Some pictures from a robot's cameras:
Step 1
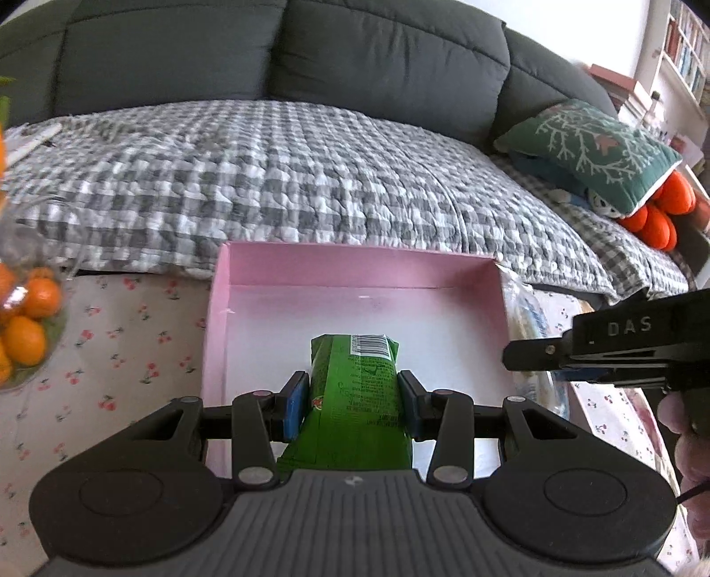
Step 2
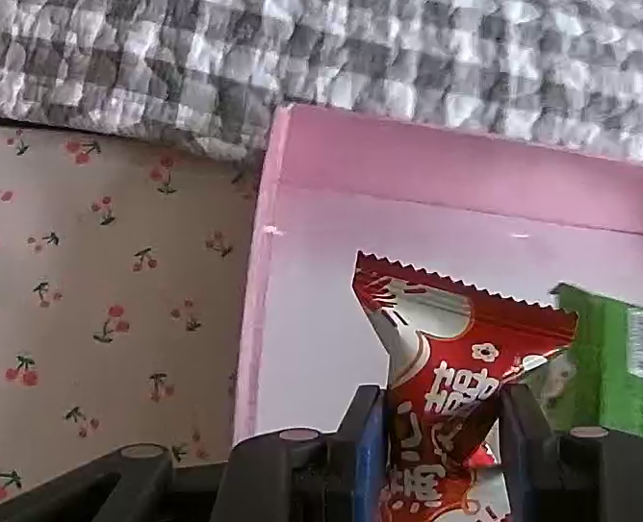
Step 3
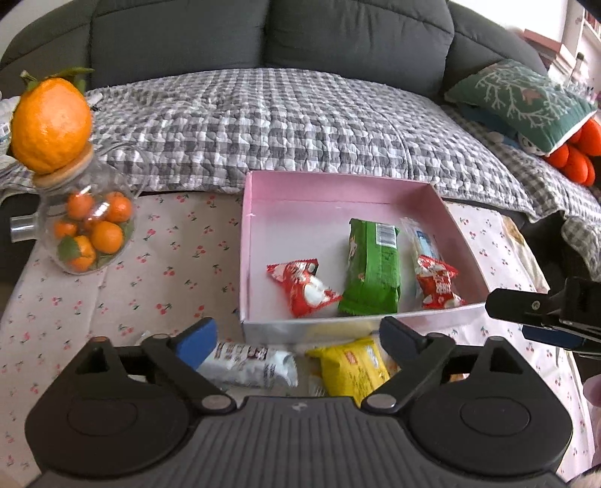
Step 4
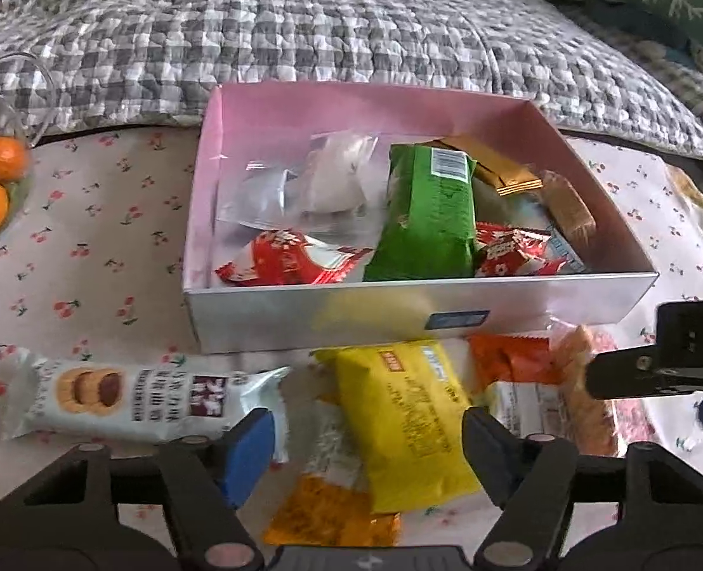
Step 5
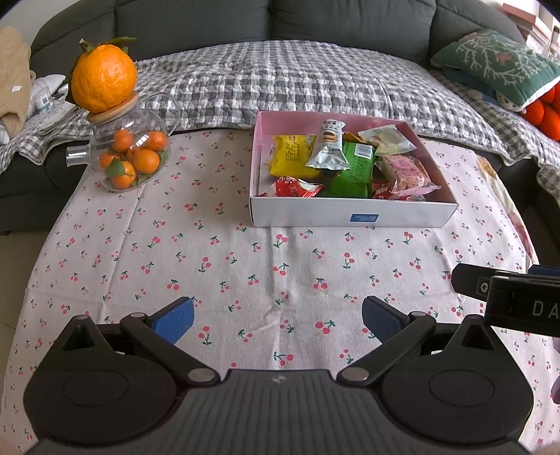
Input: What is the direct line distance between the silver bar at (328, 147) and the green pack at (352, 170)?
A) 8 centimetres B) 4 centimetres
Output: B)
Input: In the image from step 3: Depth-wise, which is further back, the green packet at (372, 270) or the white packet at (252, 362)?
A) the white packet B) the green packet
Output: B)
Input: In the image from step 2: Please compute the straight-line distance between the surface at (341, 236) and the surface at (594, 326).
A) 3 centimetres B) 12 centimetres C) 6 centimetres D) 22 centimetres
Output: B)
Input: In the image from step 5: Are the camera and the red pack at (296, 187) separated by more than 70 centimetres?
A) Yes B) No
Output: B)
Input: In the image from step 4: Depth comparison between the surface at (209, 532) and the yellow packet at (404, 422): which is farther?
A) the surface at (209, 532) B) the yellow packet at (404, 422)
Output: B)
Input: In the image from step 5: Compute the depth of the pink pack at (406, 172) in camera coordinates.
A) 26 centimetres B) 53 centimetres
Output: A)
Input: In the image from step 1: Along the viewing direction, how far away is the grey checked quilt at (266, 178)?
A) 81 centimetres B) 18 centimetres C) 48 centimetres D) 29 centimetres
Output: D)
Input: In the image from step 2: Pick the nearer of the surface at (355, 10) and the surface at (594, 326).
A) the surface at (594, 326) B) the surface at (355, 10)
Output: A)
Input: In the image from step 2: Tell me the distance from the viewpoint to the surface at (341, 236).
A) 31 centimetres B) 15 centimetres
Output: A)
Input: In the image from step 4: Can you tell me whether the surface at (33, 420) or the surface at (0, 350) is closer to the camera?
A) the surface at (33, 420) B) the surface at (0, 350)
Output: A)
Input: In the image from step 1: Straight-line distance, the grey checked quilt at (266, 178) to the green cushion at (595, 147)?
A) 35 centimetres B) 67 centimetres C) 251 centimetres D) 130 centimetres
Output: B)
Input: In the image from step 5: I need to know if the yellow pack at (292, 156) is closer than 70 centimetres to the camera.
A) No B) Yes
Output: B)
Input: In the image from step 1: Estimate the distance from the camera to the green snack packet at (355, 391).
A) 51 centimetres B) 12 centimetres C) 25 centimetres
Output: B)
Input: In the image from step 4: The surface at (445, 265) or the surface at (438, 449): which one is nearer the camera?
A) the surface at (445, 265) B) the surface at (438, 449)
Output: B)
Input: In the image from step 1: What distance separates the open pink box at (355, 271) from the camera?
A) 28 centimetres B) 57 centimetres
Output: A)
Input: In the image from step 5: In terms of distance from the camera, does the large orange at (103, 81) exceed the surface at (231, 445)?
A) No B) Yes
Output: B)
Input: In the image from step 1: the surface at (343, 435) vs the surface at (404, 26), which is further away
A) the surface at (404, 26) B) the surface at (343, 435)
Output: A)
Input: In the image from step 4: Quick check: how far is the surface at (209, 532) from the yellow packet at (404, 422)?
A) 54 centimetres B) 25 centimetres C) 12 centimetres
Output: C)
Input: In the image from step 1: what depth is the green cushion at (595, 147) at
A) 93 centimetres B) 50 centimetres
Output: B)
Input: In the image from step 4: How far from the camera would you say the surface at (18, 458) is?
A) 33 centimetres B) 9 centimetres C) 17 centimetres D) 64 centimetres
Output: C)
